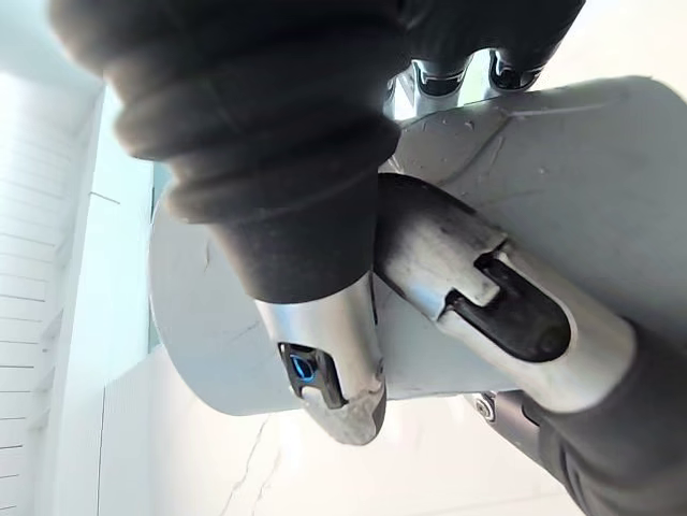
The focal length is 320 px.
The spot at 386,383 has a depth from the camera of 86 millimeters.
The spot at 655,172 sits 79 millimeters from the camera.
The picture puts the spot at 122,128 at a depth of 55 millimeters.
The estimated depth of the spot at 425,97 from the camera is 115 millimeters.
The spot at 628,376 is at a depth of 63 millimeters.
